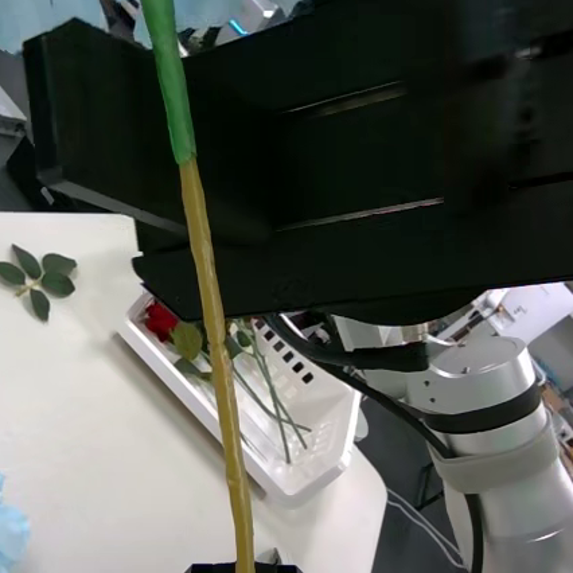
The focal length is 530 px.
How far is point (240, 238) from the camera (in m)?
0.120
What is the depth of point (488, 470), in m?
0.278
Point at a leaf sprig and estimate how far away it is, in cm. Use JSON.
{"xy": [54, 272], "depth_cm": 70.3}
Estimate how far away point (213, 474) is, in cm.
67.4
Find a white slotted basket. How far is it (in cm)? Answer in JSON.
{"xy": [327, 416], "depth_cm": 87.4}
